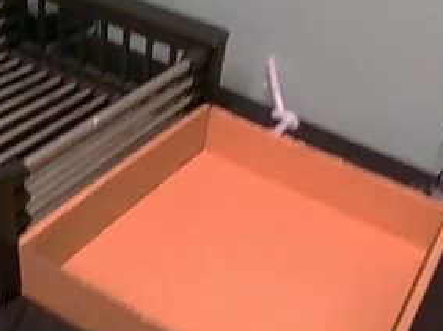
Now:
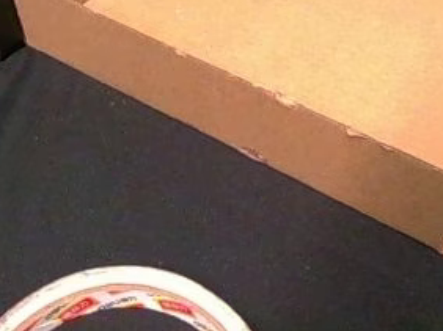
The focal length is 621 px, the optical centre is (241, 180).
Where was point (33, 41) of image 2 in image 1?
[28, 293]
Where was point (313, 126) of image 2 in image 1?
out of view
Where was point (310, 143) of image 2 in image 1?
out of view
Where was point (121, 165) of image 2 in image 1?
out of view
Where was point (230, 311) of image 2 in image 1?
out of view
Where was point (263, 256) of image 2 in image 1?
out of view
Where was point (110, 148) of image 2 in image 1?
out of view
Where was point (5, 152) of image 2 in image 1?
out of view
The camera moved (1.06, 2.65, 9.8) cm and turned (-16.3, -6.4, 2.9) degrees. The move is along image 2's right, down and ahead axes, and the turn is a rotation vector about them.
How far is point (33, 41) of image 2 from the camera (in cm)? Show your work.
Same point in image 1: (28, 293)
Lens distortion: small
Corrected for the turn = (28, 293) rotated by (16.3, 6.4, -2.9) degrees = (107, 123)
Shift in y = 123 - 41 = 82 px
Pixels from centre = 123 - 180 = -57 px
Depth = (focal length · move down - pixels from centre · move ahead) / shift = (621 · 2.65 - (-57) · 9.8) / 82 = (1645.65 - (-558.6)) / 82 = 2204.25 / 82 = 26.9 cm
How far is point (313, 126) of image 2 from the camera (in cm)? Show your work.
Same point in image 1: out of view, so can't triangulate
Estimated depth ≈ 20.4 cm
